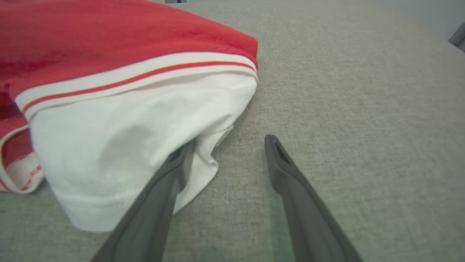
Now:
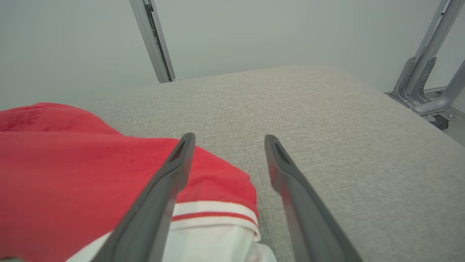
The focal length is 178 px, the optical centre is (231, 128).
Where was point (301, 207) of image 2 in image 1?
on the gripper
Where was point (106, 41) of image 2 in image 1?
out of view
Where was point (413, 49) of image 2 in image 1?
out of view
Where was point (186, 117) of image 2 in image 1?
hidden
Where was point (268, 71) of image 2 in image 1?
[313, 0]
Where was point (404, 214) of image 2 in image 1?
out of view
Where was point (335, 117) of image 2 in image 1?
[409, 60]
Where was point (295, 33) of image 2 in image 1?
out of view
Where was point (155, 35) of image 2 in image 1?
out of view
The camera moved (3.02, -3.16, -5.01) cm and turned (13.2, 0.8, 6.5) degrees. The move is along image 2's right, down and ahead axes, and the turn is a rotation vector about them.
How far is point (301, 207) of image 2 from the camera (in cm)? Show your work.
Same point in image 1: it moves with the camera, so can't triangulate
Depth by eye: about 6.6 cm
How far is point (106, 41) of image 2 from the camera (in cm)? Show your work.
Same point in image 1: out of view, so can't triangulate
Depth by eye: about 55.8 cm
